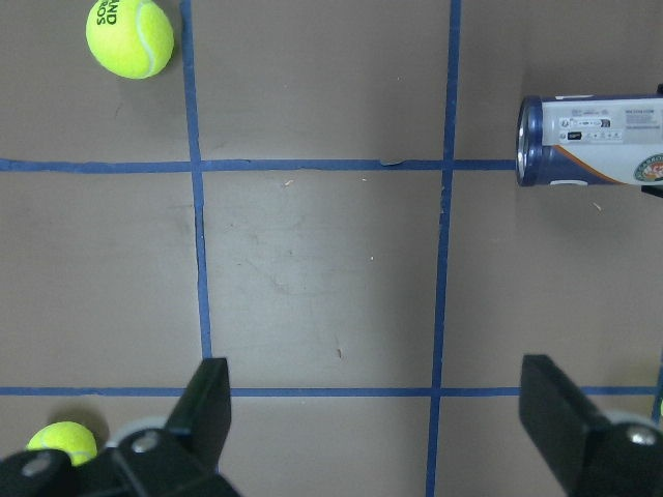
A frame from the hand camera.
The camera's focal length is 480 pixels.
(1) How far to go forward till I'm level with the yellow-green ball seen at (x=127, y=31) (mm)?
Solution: Roughly 254 millimetres.
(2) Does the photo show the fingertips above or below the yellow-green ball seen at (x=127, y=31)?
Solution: The fingertips appear below the yellow-green ball seen at (x=127, y=31) in the photo.
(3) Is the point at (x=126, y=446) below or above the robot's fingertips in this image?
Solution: The point at (x=126, y=446) appears below the robot's fingertips in the image.
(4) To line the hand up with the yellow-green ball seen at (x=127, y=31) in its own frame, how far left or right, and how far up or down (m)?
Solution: Shift 0.184 metres to the left and 0.158 metres up.
